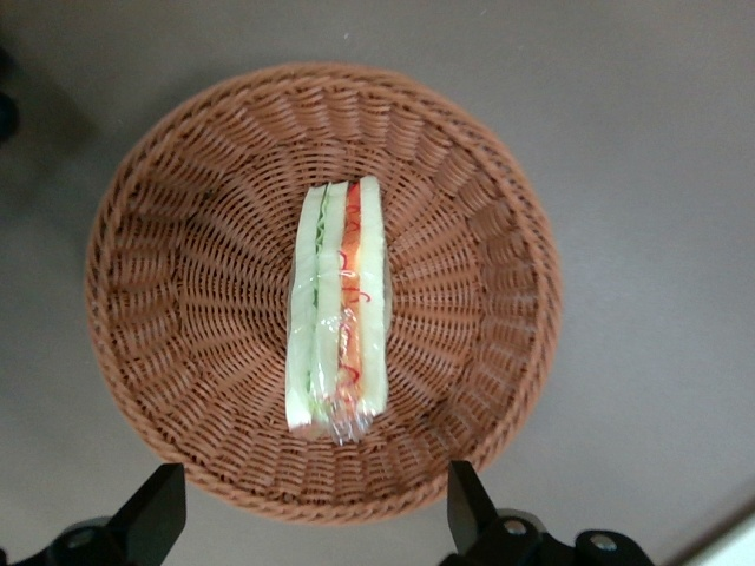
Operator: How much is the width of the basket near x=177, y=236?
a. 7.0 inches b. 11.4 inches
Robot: b.
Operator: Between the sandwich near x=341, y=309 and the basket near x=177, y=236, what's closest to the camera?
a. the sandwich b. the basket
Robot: a.
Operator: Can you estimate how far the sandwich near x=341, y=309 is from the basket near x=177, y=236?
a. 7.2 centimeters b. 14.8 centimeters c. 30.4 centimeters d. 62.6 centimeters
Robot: b.
